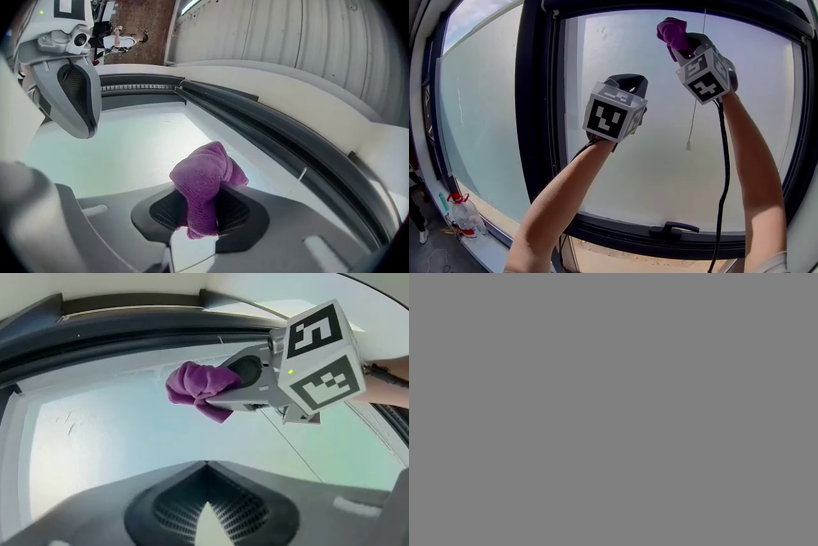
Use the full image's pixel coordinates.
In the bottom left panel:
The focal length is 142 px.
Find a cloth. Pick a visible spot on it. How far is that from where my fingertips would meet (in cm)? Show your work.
Where the fingertips would meet: at (215, 456), depth ≈ 11.0 cm
Cloth: at (198, 388), depth ≈ 19.4 cm
Ahead = object depth - fingertip depth = 19.4 - 11.0 = 8.4 cm
Right of the fingertips ≈ -1.8 cm
Down from the fingertips ≈ -5.7 cm
Total distance = sqrt(ahead^2 + right^2 + down^2) = sqrt(8.4^2 + (-1.8)^2 + (-5.7)^2) = 10.3 cm
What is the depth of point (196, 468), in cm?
9.4
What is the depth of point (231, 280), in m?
0.707
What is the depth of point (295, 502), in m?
0.046
